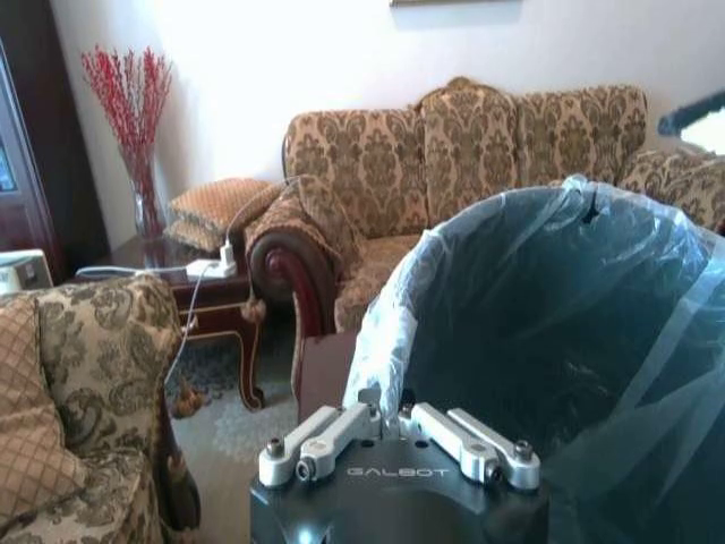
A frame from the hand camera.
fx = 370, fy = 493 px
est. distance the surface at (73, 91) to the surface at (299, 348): 5.8 feet
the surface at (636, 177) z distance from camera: 6.7 feet
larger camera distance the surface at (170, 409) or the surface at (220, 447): the surface at (220, 447)
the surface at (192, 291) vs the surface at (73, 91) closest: the surface at (192, 291)
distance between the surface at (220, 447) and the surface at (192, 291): 1.7 feet
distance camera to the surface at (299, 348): 5.1 feet
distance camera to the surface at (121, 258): 6.1 feet
